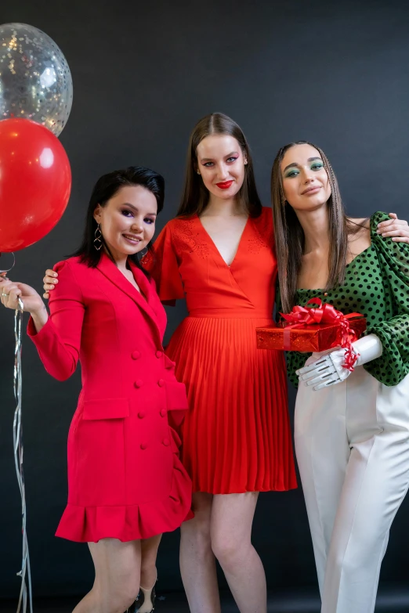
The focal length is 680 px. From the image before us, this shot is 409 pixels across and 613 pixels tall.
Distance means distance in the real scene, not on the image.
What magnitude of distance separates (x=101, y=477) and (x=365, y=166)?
198cm

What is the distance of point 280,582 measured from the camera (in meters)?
3.31

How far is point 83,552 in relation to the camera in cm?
329

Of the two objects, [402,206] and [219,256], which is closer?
[219,256]

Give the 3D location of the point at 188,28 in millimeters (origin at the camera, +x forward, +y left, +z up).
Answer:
(3236, 77, 1326)

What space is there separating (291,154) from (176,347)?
84 cm

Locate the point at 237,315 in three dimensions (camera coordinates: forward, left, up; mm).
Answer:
(2516, -121, -35)

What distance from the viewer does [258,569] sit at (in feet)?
8.13

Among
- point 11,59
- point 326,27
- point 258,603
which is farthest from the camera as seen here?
point 326,27

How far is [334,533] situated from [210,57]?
2.22 m

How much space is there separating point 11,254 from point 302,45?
1704 millimetres

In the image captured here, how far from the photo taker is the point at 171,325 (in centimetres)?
332

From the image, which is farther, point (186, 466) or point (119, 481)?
point (186, 466)

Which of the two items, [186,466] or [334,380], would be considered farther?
[186,466]

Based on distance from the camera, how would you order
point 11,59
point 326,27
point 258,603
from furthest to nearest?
1. point 326,27
2. point 258,603
3. point 11,59

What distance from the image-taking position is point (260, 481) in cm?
243

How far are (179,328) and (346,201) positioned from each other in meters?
1.15

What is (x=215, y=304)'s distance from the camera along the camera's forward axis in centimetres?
254

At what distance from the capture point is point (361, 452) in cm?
222

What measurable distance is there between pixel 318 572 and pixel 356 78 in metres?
2.20

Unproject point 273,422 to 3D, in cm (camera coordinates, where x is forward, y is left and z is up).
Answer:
(249, -25, -42)

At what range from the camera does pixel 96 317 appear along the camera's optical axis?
2.16 m

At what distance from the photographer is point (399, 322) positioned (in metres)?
2.24
